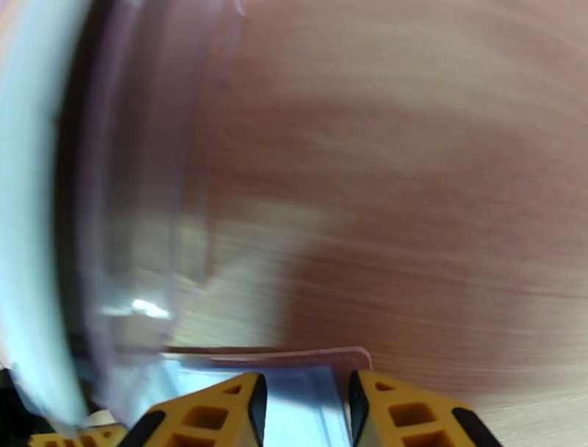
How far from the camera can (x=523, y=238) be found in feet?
0.247

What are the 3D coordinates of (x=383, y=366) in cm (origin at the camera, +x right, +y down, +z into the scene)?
(2.6, 4.5, 9.3)

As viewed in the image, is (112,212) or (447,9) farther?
(112,212)

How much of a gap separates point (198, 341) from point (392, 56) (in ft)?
0.392

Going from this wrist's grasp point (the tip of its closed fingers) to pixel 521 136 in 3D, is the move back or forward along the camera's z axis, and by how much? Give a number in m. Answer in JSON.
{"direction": "back", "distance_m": 0.019}

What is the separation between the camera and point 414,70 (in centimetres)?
7.6

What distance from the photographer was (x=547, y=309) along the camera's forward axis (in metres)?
0.075

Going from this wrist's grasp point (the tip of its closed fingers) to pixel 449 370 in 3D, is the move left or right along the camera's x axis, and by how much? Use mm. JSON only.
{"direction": "right", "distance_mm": 46}

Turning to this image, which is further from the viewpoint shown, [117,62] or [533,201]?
[117,62]

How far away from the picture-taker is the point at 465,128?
0.248 ft

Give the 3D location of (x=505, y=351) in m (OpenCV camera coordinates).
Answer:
(0.068, 0.041, 0.081)

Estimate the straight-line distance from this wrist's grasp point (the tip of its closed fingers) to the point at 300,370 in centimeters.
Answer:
1.1

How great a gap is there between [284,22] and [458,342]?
117mm

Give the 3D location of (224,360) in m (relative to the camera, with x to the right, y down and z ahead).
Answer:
(-0.031, 0.049, 0.108)

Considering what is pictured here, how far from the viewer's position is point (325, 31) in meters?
0.080

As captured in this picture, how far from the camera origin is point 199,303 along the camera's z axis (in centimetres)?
10.6

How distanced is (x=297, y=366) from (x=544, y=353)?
92 mm

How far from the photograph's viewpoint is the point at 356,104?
82mm

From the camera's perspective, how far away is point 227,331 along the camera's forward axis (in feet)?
0.344

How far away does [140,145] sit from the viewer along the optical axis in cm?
10.3

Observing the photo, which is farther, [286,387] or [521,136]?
[286,387]

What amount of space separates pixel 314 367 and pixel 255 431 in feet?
0.111

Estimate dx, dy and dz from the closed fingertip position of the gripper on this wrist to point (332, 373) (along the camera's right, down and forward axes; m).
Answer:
(0.007, -0.001, 0.007)

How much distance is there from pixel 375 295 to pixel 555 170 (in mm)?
71

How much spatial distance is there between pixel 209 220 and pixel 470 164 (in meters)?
0.083
